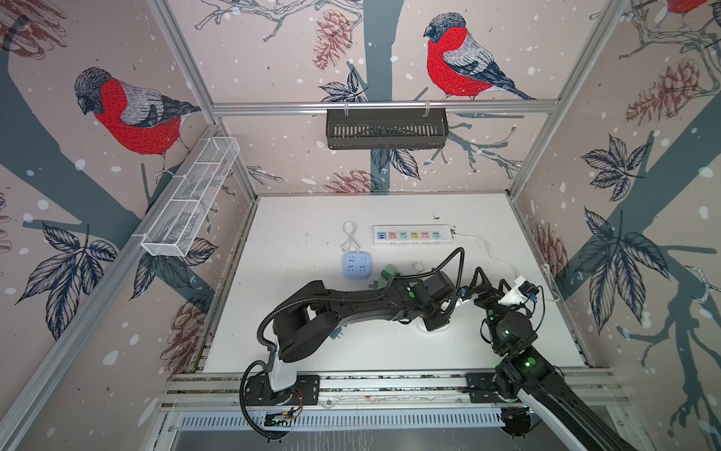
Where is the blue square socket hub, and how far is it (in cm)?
(356, 264), 98.2 cm
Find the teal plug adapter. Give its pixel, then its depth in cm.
(334, 335), 82.8 cm
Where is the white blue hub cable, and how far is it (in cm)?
(349, 227), 111.3 cm
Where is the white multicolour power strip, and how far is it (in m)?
(382, 234), 1.054 m
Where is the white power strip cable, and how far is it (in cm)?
(497, 260), 101.0 cm
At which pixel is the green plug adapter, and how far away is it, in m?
(390, 270), 0.984 m
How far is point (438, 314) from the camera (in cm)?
69.3
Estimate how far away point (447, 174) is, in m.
1.206
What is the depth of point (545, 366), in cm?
60.5
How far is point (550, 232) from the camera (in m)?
1.011
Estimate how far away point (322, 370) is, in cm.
80.9
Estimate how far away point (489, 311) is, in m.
0.709
